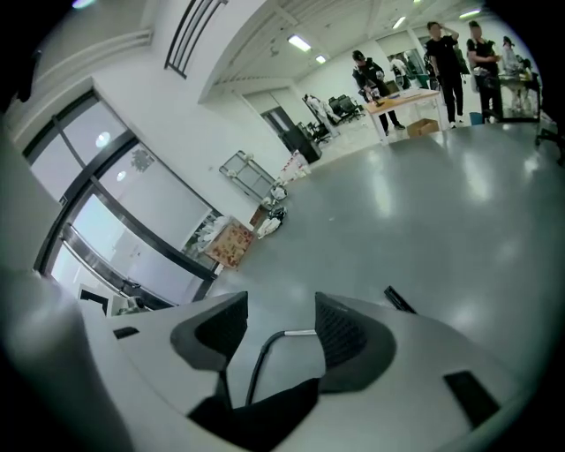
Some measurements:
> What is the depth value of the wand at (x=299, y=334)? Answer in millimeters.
698 mm.
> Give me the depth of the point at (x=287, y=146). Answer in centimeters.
328.6 cm.
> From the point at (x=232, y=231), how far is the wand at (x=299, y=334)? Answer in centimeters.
148.9 cm.
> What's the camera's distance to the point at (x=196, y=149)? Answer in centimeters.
164.9 cm.
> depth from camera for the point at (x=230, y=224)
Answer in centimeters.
180.0 cm.
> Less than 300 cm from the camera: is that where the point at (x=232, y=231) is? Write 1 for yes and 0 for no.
1
